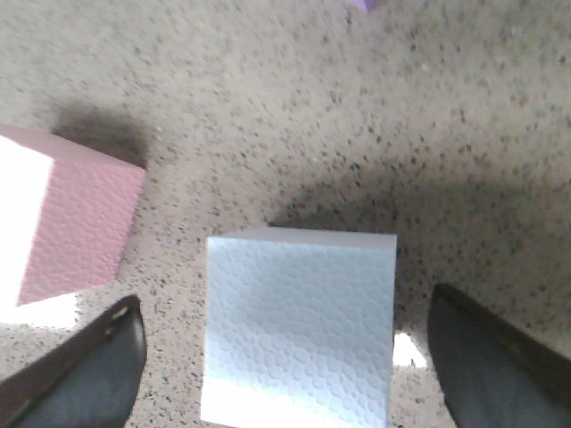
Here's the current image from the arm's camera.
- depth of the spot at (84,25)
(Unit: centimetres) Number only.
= 22.7
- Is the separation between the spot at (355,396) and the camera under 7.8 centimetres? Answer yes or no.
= No.
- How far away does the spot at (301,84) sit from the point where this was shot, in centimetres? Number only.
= 19.7
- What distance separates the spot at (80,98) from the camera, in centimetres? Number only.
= 22.8
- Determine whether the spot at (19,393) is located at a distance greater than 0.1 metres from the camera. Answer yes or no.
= No.
